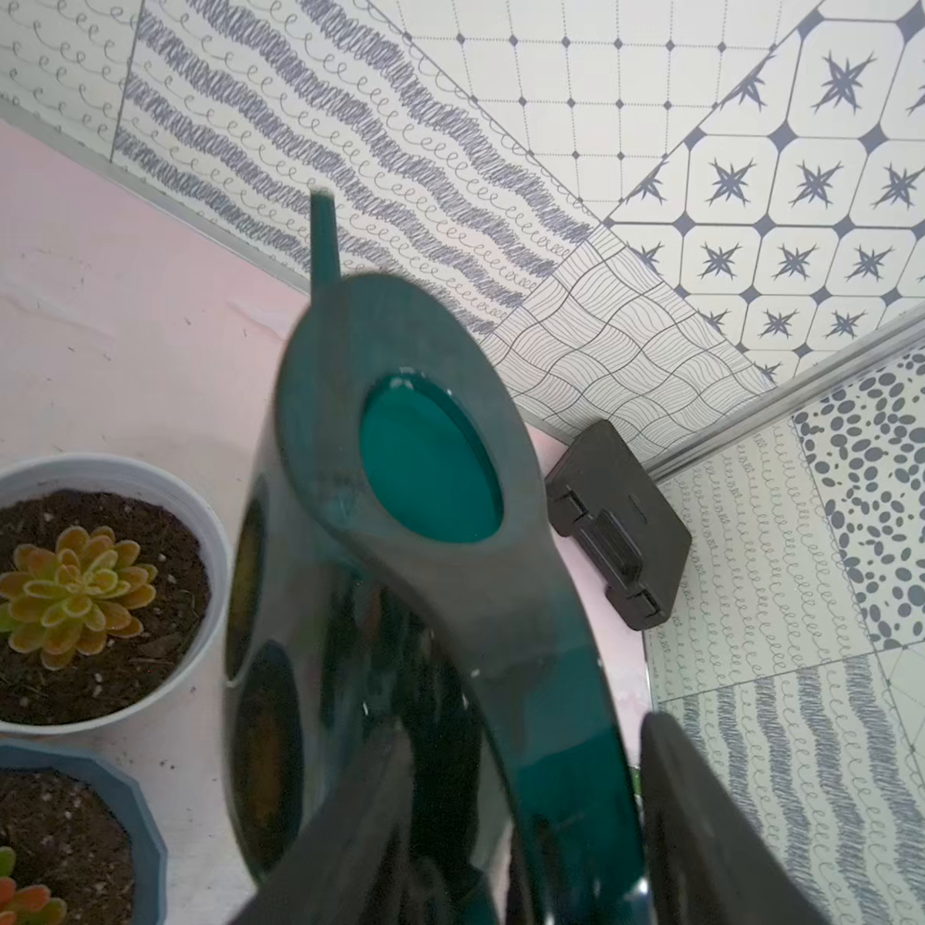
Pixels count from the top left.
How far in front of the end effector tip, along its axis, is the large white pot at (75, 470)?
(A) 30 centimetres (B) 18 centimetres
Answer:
B
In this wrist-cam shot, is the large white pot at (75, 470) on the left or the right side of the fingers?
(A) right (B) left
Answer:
B
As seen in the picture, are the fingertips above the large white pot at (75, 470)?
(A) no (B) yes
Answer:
A
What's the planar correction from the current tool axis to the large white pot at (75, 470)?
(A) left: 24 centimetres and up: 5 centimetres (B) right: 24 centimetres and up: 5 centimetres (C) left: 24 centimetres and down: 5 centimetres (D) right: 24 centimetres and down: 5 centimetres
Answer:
C
